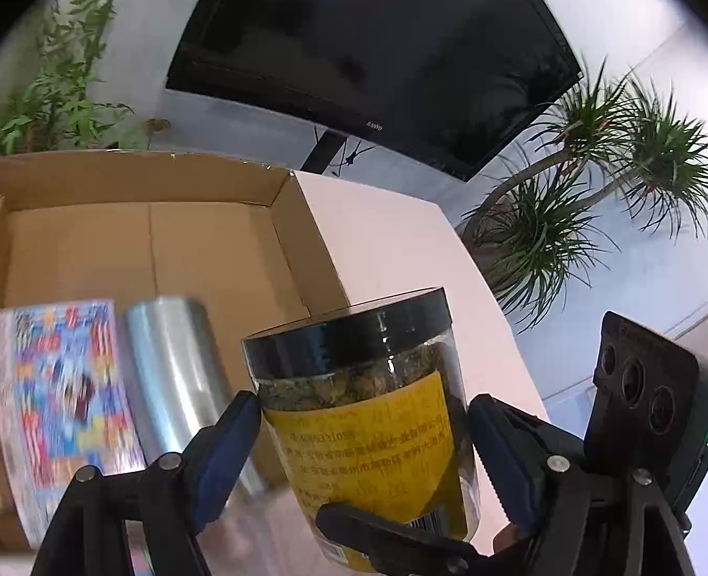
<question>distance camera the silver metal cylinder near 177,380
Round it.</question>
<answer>21 cm from the camera.</answer>
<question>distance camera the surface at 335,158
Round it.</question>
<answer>105 cm from the camera.</answer>
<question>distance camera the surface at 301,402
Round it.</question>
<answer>10 cm from the camera.</answer>
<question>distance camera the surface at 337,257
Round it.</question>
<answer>50 cm from the camera.</answer>
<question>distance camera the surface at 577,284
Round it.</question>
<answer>128 cm from the camera.</answer>
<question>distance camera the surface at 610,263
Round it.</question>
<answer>116 cm from the camera.</answer>
